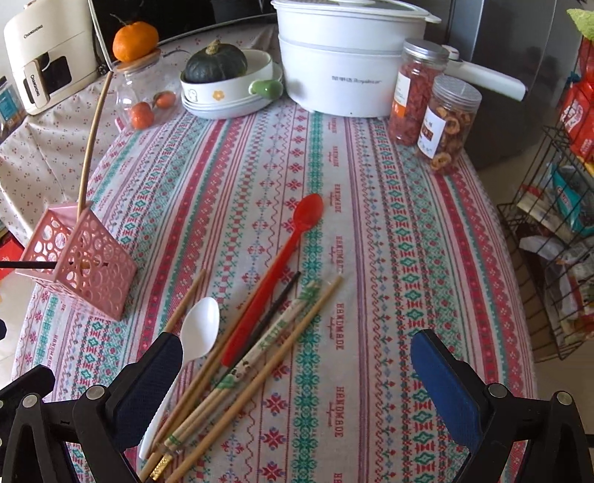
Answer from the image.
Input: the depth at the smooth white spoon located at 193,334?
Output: Roughly 216 millimetres.
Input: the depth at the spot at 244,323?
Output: Roughly 221 millimetres.
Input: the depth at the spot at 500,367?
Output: Roughly 181 millimetres.
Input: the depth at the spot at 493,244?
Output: Roughly 255 millimetres.
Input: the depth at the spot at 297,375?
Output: Roughly 204 millimetres.
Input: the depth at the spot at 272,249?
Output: Roughly 268 millimetres.
